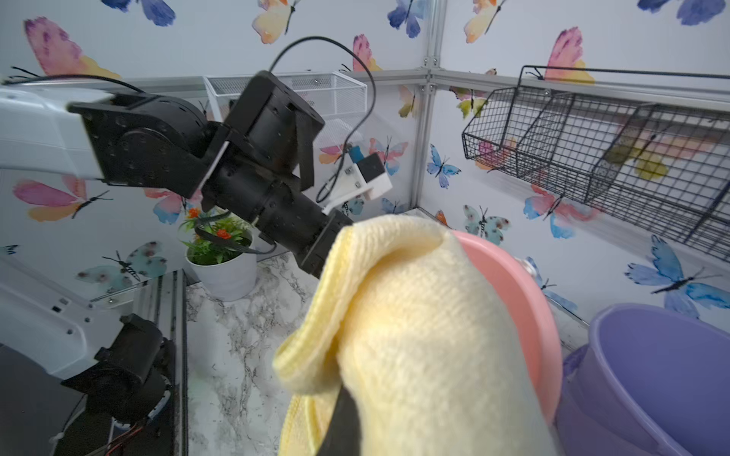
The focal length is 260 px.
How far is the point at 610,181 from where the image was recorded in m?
0.458

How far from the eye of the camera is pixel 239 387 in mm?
432

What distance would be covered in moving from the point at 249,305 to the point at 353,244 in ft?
1.887

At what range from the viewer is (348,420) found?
61mm

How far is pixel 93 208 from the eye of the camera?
50.6 cm

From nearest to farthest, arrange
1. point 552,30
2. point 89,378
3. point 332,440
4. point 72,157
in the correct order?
point 332,440 < point 72,157 < point 89,378 < point 552,30

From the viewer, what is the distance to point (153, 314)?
0.535m

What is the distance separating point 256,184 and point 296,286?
422 millimetres

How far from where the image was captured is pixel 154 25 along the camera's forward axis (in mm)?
441

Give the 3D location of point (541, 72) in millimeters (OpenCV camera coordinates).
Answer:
(351, -289, 511)

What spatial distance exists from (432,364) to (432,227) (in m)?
0.041

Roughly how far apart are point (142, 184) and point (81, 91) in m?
0.081

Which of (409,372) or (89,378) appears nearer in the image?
(409,372)

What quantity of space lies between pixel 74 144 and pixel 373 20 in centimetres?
63.9

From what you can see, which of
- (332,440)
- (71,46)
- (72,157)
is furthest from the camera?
(71,46)

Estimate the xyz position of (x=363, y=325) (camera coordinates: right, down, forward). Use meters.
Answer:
(-0.001, 0.026, 0.072)

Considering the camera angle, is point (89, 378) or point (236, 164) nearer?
point (236, 164)

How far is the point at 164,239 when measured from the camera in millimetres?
593

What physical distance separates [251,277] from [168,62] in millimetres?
419

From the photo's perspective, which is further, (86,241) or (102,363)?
(86,241)

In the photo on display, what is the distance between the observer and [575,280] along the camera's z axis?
557mm

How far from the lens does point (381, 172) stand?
28.8 centimetres

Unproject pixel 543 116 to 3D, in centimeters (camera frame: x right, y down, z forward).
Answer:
(35.8, -20.9, 51.5)
